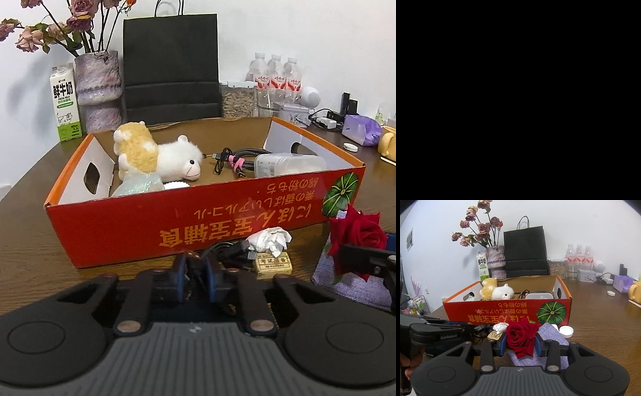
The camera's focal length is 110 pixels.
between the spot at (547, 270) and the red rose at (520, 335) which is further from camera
the spot at (547, 270)
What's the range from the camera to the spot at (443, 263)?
91.8 cm
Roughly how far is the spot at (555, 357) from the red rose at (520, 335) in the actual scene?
7.0 cm
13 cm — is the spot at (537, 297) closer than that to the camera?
no
